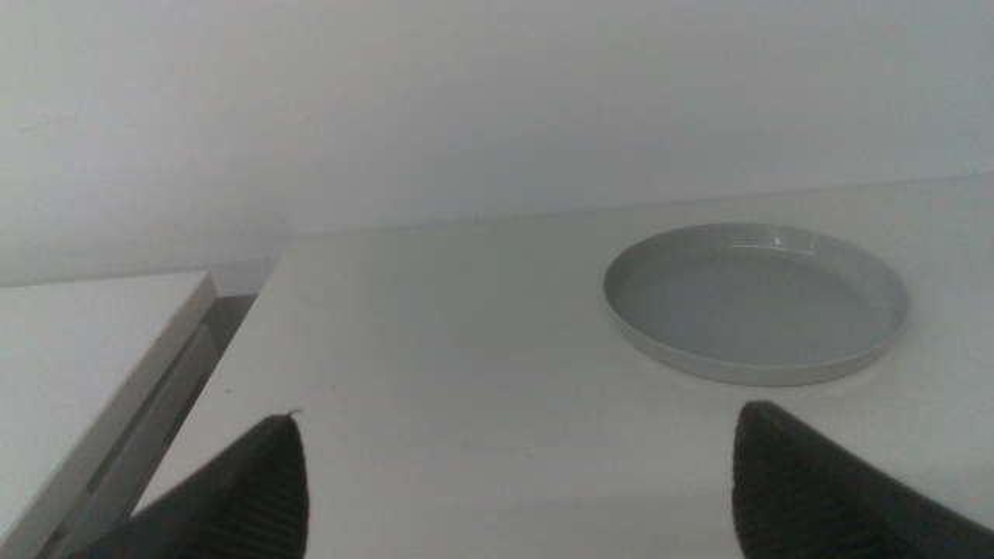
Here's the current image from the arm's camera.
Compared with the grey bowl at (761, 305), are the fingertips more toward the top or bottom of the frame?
Bottom

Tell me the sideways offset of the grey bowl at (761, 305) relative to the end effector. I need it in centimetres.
Right by 17.8 centimetres

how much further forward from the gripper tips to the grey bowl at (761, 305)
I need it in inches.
13.5 inches

